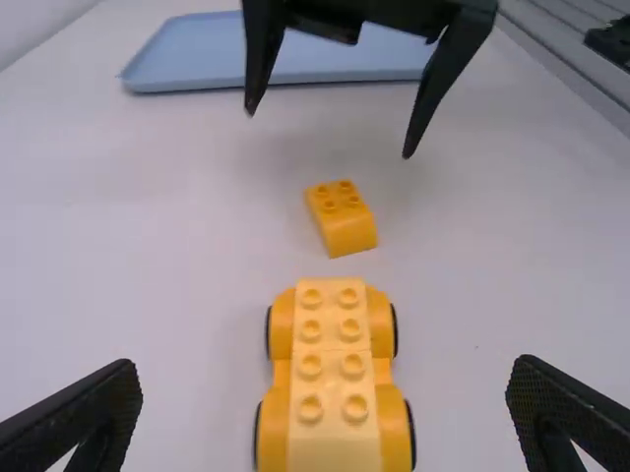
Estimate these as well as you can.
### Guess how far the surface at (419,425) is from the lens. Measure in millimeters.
About 169 millimeters from the camera.

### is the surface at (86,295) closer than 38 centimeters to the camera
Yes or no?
yes

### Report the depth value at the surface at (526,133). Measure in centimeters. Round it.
The camera is 34 centimeters from the surface at (526,133).

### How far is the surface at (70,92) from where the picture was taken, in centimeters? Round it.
Roughly 43 centimeters from the viewpoint.

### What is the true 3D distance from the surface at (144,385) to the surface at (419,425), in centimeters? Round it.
It comes to 13 centimeters.

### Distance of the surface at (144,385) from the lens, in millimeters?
Close to 185 millimeters.

